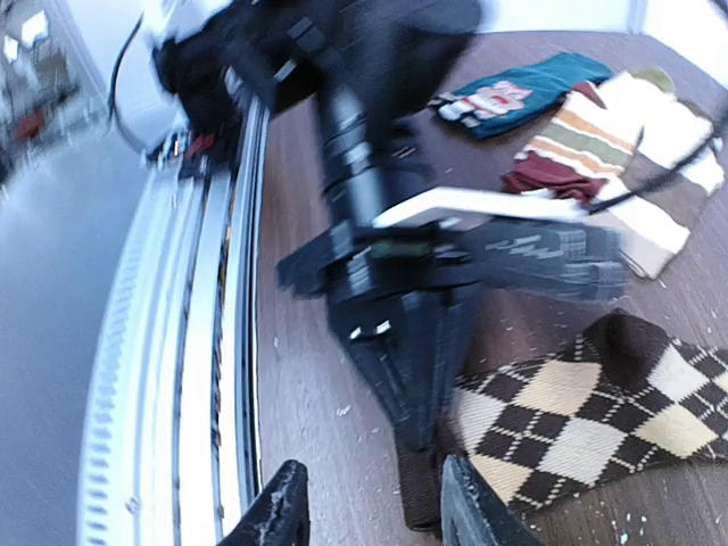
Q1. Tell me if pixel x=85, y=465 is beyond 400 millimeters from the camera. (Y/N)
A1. N

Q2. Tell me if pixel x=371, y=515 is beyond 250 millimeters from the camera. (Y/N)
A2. N

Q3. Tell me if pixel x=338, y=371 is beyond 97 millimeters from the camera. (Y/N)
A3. Y

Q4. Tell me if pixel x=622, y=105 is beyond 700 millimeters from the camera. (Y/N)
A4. N

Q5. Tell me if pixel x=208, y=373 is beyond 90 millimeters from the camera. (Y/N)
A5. Y

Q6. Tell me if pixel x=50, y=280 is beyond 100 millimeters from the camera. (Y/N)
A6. Y

